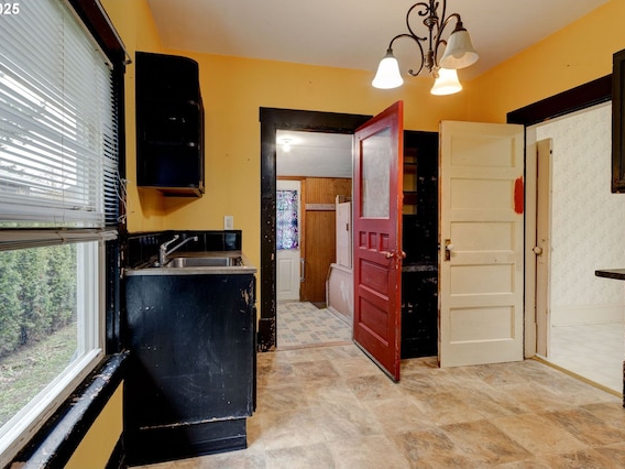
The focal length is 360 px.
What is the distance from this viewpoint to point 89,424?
3.97 ft

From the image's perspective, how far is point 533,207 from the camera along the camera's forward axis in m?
2.94

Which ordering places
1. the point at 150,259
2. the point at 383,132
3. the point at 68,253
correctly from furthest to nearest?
the point at 383,132 > the point at 150,259 > the point at 68,253

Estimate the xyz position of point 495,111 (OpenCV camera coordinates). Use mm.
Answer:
(1633, -1092, 3119)

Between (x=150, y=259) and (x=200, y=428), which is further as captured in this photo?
(x=150, y=259)

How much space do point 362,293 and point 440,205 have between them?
3.21 ft

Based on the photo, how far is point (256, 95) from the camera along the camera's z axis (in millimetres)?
3015

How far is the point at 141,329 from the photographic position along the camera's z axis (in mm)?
1688

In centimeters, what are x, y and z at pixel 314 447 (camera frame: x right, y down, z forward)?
(1, 107, 178)

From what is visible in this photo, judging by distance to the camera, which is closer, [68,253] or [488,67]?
[68,253]

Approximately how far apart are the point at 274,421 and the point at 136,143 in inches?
69.1

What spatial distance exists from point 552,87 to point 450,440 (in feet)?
8.24

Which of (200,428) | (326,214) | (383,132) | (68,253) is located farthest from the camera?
(326,214)

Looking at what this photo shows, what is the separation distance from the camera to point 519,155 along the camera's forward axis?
2857 millimetres

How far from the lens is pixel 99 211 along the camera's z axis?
5.02 feet

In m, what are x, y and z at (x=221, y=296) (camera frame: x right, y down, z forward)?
(-0.44, 0.30, 1.76)

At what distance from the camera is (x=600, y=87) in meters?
2.25

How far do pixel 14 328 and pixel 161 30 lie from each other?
238cm

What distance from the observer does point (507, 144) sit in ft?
9.35

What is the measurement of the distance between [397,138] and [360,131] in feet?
2.26

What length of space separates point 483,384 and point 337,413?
112cm

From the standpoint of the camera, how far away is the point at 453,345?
9.16 feet

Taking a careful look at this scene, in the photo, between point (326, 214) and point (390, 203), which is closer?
point (390, 203)
